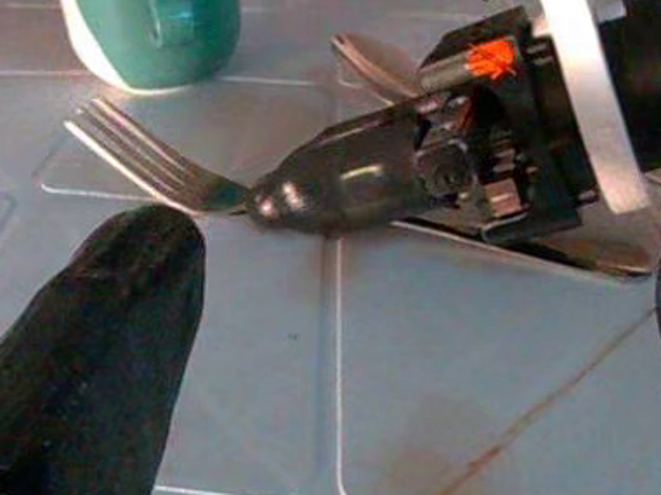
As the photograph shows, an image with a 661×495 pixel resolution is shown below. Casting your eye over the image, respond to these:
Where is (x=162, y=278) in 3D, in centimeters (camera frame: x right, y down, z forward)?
(-2.0, 0.4, 8.5)

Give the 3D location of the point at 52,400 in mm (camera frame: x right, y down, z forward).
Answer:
(-24, 13, 64)

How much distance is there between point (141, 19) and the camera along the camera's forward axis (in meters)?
0.282

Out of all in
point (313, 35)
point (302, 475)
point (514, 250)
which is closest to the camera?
point (302, 475)

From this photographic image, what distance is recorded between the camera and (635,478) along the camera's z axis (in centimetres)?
15.0

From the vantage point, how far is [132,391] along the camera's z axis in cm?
7.8

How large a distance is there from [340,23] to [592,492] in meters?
0.301

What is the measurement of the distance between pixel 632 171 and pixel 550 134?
0.070 ft

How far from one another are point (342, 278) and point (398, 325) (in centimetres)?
2.5

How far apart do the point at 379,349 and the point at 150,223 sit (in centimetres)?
10.3

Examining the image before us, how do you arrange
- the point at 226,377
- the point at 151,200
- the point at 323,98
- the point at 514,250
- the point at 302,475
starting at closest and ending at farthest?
the point at 302,475 < the point at 226,377 < the point at 514,250 < the point at 151,200 < the point at 323,98

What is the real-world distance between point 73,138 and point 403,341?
17.1 centimetres

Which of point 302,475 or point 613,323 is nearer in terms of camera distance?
point 302,475

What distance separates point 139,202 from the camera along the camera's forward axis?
24.3cm

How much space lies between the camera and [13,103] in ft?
1.030

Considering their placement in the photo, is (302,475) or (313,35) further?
(313,35)

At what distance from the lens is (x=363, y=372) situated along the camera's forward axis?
178mm

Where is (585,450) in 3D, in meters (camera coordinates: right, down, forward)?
(0.057, 0.046, 0.157)

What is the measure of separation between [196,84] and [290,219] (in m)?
0.133

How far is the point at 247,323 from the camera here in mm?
194

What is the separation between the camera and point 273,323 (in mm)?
193

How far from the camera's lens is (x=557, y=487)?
0.491 feet
